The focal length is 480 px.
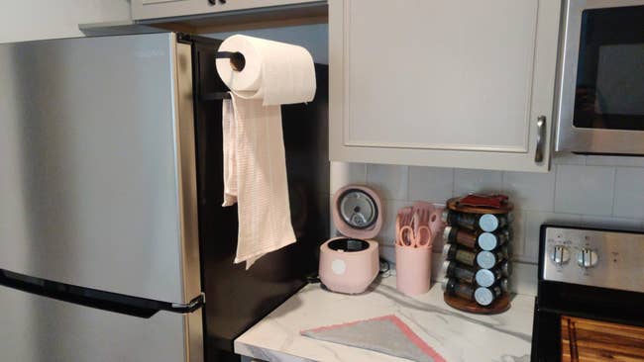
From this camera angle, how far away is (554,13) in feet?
3.30

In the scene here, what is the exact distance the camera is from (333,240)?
1535 mm

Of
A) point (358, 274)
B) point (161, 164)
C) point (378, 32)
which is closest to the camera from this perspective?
point (161, 164)

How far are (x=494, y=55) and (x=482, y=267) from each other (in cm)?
56

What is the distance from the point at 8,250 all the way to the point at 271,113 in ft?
2.53

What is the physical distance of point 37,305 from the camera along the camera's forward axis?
1193 millimetres

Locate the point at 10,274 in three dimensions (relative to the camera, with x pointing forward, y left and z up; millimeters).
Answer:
(1262, 826, -248)

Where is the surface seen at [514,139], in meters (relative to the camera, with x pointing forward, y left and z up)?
(1.09, -0.44, 0.09)

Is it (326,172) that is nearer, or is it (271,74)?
(271,74)

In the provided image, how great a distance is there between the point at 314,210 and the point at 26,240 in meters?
0.80

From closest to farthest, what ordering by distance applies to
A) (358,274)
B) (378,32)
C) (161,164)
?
(161,164) < (378,32) < (358,274)

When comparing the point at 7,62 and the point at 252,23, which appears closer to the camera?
the point at 7,62

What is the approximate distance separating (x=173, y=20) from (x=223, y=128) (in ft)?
2.09

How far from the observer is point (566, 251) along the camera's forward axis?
129 centimetres

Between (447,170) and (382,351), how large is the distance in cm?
63

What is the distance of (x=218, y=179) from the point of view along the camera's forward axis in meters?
1.08

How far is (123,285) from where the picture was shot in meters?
1.07

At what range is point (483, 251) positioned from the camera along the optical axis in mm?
1288

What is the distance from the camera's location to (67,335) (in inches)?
45.8

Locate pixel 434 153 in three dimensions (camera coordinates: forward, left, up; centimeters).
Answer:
(117, -28, 7)

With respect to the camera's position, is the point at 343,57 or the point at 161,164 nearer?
the point at 161,164

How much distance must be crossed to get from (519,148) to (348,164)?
65 centimetres

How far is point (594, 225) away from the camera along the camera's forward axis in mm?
1347
